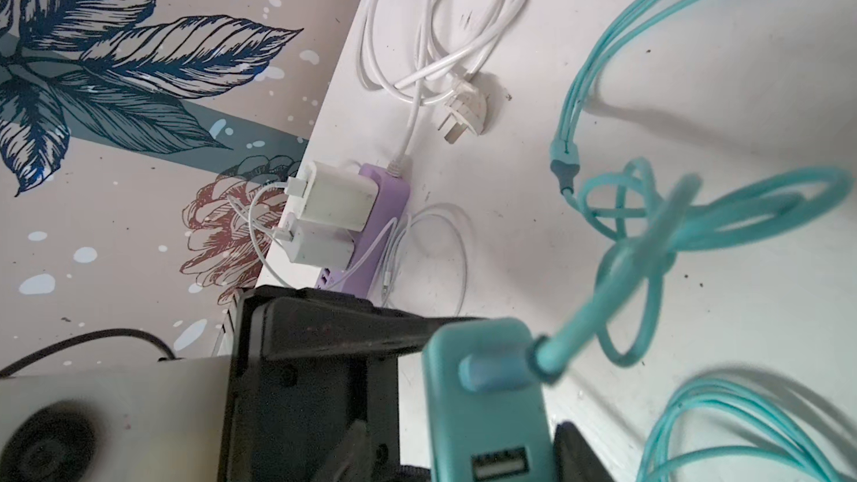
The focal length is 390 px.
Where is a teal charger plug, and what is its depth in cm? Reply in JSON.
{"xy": [492, 473], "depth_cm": 8.3}
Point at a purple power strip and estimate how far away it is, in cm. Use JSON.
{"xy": [392, 196], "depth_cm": 36.2}
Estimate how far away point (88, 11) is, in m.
0.43
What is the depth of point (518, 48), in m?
0.31
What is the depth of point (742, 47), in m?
0.20
